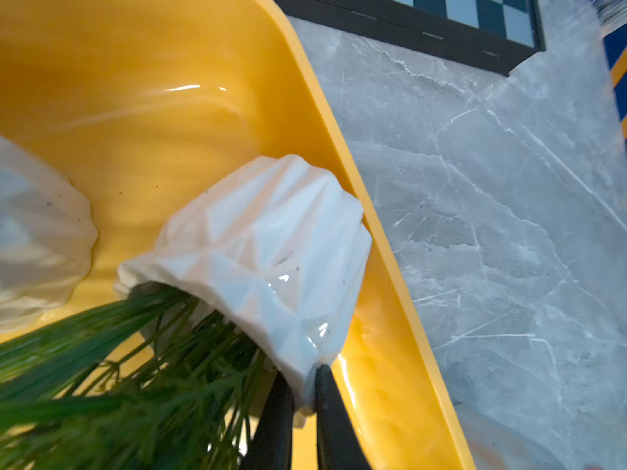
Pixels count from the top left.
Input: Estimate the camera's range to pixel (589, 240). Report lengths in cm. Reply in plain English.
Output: Relative to the camera, pixel (589, 240) sits at a depth of 31.2 centimetres.
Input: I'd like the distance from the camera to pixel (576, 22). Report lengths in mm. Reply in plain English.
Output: Measured from the camera, pixel (576, 22) is 371 millimetres away.
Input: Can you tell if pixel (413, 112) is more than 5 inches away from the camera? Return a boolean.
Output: true
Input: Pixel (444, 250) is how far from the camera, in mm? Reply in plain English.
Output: The distance from the camera to pixel (444, 250) is 244 millimetres.
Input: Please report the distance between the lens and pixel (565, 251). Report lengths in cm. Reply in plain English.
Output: In this image, the depth of pixel (565, 251) is roughly 29.6 centimetres.
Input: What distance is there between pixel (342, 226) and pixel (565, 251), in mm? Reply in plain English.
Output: A straight line from pixel (342, 226) to pixel (565, 251) would be 323 millimetres long.
